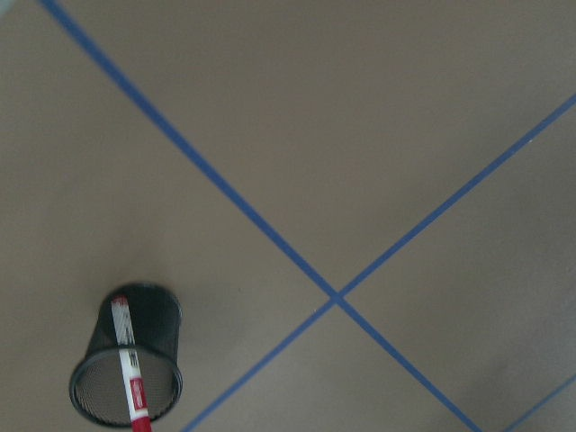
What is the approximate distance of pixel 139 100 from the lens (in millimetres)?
366

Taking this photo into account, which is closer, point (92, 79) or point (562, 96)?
point (92, 79)

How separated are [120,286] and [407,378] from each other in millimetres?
390

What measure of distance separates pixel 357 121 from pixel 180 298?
26.3 centimetres

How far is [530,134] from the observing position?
450 mm

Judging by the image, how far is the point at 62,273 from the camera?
1.364 feet

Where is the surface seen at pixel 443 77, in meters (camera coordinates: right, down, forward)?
(0.151, -0.136, 0.406)

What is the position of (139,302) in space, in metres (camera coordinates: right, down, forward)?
(-0.148, 0.085, 0.415)

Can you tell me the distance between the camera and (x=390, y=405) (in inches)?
22.93

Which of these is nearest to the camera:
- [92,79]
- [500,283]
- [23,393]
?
[92,79]

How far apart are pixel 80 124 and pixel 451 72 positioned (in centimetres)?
34.7

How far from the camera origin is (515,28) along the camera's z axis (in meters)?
0.398

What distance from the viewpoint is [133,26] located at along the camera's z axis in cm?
34.2

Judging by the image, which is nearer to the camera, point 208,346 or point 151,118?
point 151,118

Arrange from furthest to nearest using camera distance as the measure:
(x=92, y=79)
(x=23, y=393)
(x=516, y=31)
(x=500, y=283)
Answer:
(x=500, y=283)
(x=23, y=393)
(x=516, y=31)
(x=92, y=79)

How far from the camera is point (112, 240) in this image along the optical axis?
0.412m

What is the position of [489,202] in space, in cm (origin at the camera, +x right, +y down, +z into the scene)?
(22.9, -1.7, 47.6)

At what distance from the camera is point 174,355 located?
0.379 metres

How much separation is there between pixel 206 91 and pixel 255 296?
0.743 feet

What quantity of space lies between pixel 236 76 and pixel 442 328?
0.403 m

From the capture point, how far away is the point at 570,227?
0.513 m

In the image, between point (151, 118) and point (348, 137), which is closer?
point (151, 118)

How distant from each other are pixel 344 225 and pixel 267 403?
26.1 cm
